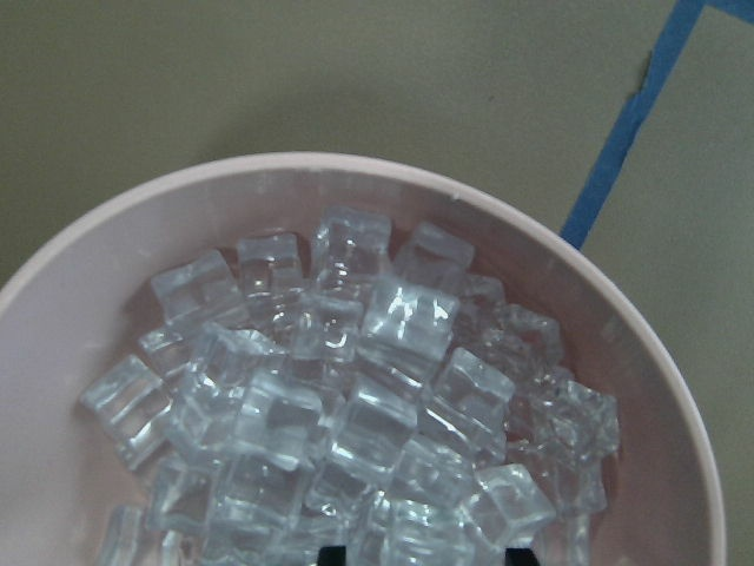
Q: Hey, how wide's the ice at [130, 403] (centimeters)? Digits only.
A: 2.4
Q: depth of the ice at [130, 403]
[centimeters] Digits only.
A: 18.6
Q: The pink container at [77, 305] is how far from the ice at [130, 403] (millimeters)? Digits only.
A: 46
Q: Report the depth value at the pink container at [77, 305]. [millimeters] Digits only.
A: 156
